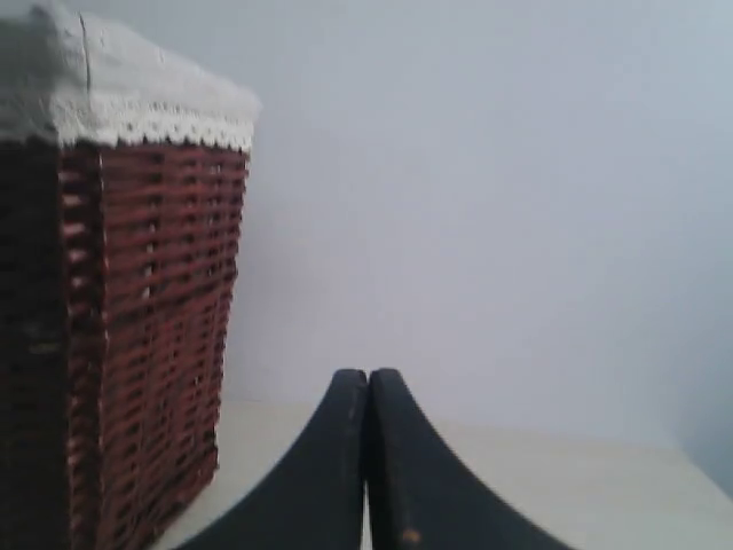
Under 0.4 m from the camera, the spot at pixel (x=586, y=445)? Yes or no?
no

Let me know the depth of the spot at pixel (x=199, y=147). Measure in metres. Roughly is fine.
0.37 m

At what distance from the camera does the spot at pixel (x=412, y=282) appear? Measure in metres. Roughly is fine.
0.67 m

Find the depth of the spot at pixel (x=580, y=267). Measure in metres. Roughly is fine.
0.68 m

